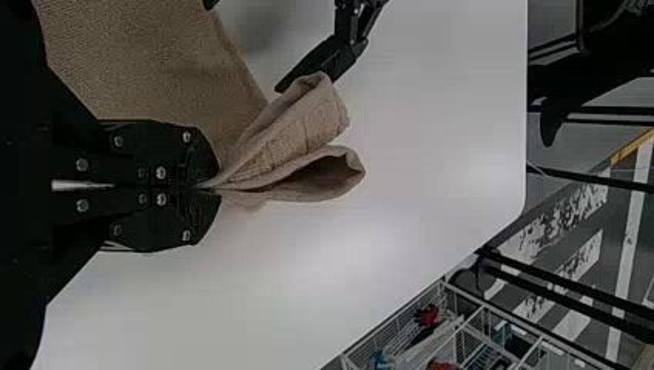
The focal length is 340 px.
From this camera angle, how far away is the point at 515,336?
226.2cm

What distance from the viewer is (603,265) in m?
4.077

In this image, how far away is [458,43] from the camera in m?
0.523

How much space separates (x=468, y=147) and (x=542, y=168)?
4.400ft

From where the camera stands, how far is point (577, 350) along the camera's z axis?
1449 mm

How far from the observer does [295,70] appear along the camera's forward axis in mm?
315

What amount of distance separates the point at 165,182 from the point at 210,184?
0.036 meters

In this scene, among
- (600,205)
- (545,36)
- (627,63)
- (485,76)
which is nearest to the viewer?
(485,76)

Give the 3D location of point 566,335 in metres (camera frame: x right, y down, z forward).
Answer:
(2.583, 1.672, 3.651)

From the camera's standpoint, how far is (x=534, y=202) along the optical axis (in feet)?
8.599

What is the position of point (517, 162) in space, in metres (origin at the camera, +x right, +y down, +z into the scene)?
(0.390, -0.044, 0.701)

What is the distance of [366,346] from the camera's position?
1682mm

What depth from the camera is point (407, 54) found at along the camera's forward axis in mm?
465

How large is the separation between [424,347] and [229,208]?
69.31 inches

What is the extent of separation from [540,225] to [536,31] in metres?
1.584

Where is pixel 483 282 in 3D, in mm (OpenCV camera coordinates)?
(1052, 691, 2317)

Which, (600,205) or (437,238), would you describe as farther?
(600,205)

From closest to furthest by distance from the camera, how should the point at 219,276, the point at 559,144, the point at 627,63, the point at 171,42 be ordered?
the point at 171,42 → the point at 219,276 → the point at 627,63 → the point at 559,144

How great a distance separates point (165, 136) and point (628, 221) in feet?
18.757

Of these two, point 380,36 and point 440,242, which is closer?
point 380,36

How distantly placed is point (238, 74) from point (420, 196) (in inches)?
13.41

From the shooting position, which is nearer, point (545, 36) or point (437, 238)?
point (437, 238)

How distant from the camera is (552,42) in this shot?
5.412ft
